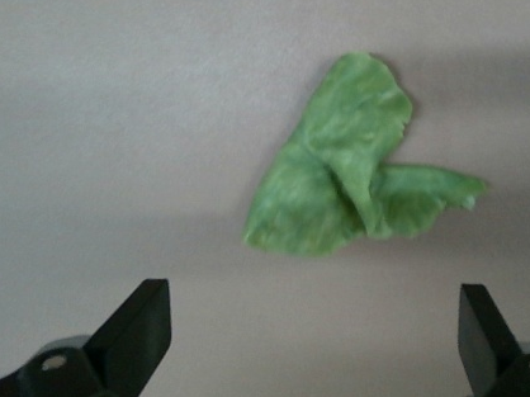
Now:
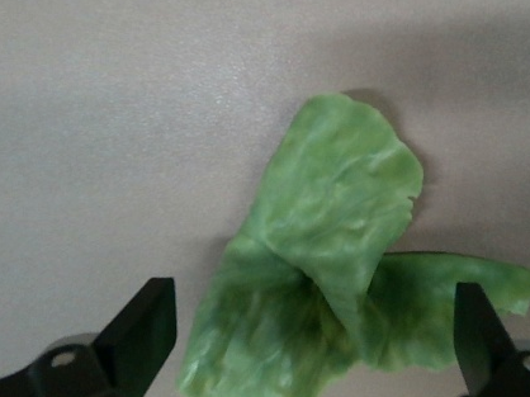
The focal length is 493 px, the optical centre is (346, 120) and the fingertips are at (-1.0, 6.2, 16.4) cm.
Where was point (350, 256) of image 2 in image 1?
[362, 156]
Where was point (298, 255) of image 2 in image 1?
[328, 155]
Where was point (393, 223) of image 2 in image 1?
[391, 138]
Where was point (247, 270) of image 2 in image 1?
[293, 165]
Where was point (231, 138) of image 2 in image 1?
[284, 80]
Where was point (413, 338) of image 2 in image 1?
[399, 216]
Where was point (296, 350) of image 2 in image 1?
[321, 217]
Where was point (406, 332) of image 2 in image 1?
[394, 213]
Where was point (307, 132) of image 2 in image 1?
[340, 75]
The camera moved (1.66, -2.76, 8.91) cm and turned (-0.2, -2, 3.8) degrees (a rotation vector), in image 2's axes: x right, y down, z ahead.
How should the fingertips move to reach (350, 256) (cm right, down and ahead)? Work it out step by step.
Match in image 1: (362, 156)
Lens distortion: small
Without the rotation = (362, 156) rotated by (0.2, 2, -3.8) degrees = (382, 153)
Disparity in y = 153 - 256 = -103 px
Pixels from centre = 153 - 120 = 33 px
Depth = (focal length × move down - pixels from centre × move ahead) / disparity = (493 × (-2.76) - 33 × 8.91) / (-103) = (-1360.68 - 294.03) / (-103) = -1654.71 / (-103) = 16.1 cm
Right of the camera = (x - centre x) × depth / focal length = (350 - 346) × 16.1 / 493 = 0.1 cm
Down from the camera = (y - centre y) × depth / focal length = (256 - 120) × 16.1 / 493 = 4.4 cm
Offset = (right, down, depth) - fingertips = (0.1, 4.4, 16.1) - (-1.0, 6.2, 16.4) = (1.1, -1.8, -0.3) cm
If I closed now, would that point be between the fingertips? no
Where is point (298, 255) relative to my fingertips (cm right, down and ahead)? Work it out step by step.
Match in image 1: (328, 155)
Lens distortion: small
Without the rotation = (328, 155) rotated by (0.2, 2, -3.8) degrees = (348, 154)
Disparity in y = 154 - 255 = -101 px
Pixels from centre = 154 - 120 = 34 px
Depth = (focal length × move down - pixels from centre × move ahead) / disparity = (493 × (-2.76) - 34 × 8.91) / (-101) = (-1360.68 - 302.94) / (-101) = -1663.62 / (-101) = 16.5 cm
Right of the camera = (x - centre x) × depth / focal length = (298 - 346) × 16.5 / 493 = -1.6 cm
Down from the camera = (y - centre y) × depth / focal length = (255 - 120) × 16.5 / 493 = 4.5 cm
Offset = (right, down, depth) - fingertips = (-1.6, 4.5, 16.5) - (-1.0, 6.2, 16.4) = (-0.6, -1.7, 0.1) cm
If I closed now, would that point be between the fingertips? maybe
